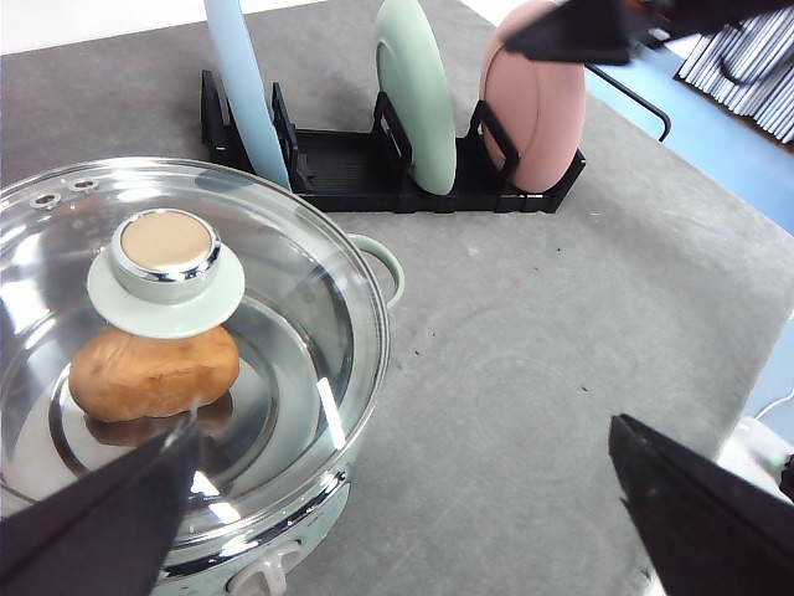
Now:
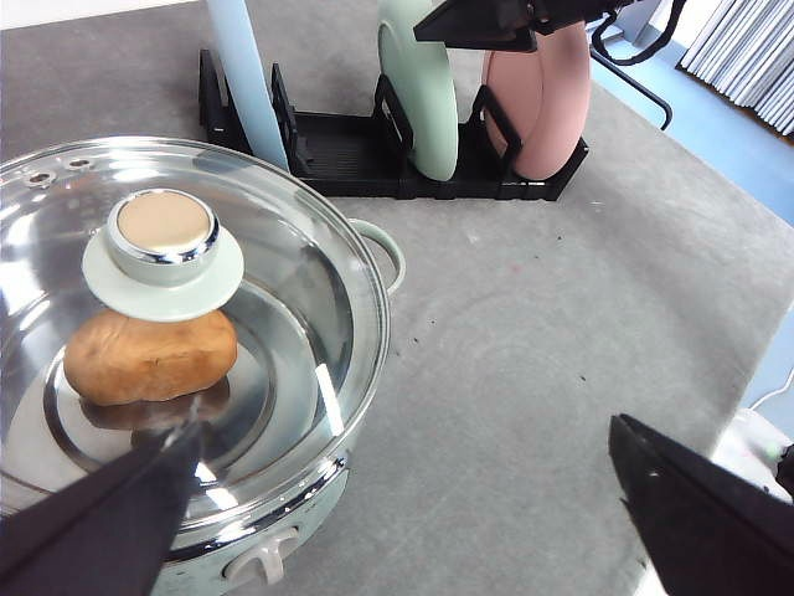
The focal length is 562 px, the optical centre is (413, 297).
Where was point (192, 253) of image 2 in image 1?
[194, 271]
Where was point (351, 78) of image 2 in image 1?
[351, 96]
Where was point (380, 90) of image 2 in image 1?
[379, 106]
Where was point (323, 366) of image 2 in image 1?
[324, 380]
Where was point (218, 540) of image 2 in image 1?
[222, 554]
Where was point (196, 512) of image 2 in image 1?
[200, 526]
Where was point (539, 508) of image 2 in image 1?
[541, 520]
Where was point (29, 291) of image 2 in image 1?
[34, 310]
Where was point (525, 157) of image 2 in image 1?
[523, 169]
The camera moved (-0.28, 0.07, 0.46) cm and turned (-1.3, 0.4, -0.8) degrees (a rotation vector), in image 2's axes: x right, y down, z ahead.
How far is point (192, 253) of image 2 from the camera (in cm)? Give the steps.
In image 1: (194, 271)
Lens distortion: small
Corrected for the turn = (194, 271) rotated by (1.3, -0.4, 0.8) degrees = (190, 255)
Parallax in x = 190 - 192 = -2 px, too small to triangulate
Estimated depth ≈ 25.2 cm
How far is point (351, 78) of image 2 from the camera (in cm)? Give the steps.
In image 1: (351, 96)
Lens distortion: small
Corrected for the turn = (351, 96) rotated by (1.3, -0.4, 0.8) degrees = (349, 80)
Parallax in x = 349 - 351 = -2 px, too small to triangulate
Estimated depth ≈ 73.6 cm
